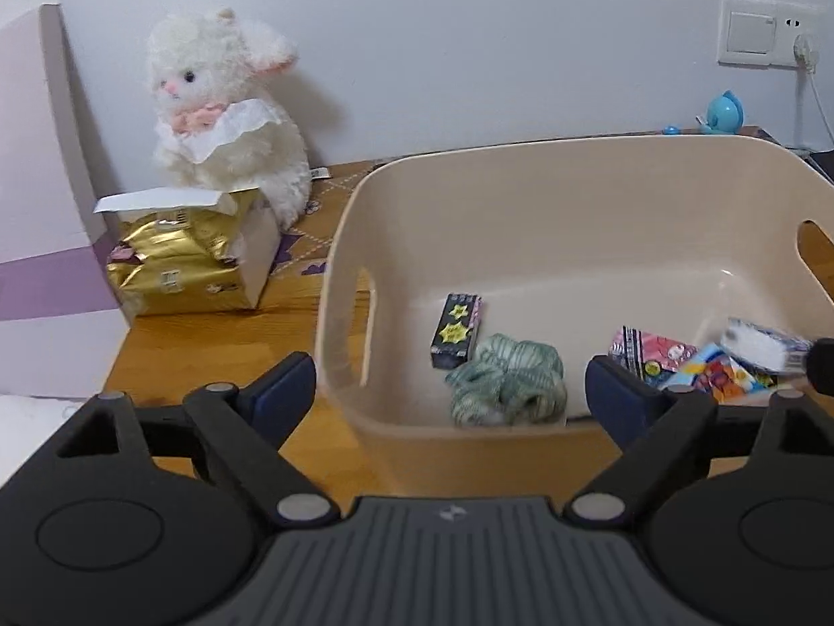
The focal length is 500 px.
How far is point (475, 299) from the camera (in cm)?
34.3
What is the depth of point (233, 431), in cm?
7.9
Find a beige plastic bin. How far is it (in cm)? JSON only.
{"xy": [586, 206], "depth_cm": 33.8}
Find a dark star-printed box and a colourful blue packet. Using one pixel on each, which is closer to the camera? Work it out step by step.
Dark star-printed box: at (455, 328), depth ~ 32.4 cm
Colourful blue packet: at (717, 377), depth ~ 24.2 cm
Compare the depths: 24.2 < 32.4
Closer: colourful blue packet
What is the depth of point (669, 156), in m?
0.320
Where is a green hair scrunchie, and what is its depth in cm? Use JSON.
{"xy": [509, 388], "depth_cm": 27.2}
